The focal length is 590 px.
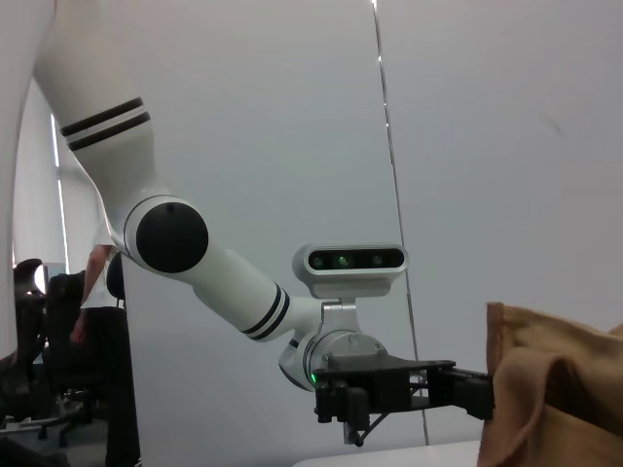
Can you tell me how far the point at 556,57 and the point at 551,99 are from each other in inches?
2.32

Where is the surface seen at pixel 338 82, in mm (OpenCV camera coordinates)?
(29, -218, 843)

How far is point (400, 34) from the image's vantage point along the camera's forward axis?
84.2 cm

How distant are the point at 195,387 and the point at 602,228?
2.023ft

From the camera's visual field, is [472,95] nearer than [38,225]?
Yes

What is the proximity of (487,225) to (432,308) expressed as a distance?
0.143 metres

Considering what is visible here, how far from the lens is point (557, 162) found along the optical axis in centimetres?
84.3

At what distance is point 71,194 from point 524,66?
8.322 feet

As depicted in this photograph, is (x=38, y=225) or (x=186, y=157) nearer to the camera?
(x=186, y=157)

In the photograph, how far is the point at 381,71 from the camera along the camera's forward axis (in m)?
0.843

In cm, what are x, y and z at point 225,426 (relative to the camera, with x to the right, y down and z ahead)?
(-13.0, 26.8, 82.8)

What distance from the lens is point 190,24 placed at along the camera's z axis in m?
0.840

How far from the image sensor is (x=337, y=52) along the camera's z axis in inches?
33.18

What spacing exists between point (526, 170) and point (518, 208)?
55 millimetres

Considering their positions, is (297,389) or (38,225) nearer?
(297,389)

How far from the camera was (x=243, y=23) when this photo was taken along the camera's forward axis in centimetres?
84.1

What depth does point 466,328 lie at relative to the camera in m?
0.845

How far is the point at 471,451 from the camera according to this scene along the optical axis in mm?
809

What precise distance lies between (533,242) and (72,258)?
2551mm

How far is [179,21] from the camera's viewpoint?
0.840 metres

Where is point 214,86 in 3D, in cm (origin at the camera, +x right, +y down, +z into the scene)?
(-14.7, -21.2, 84.2)
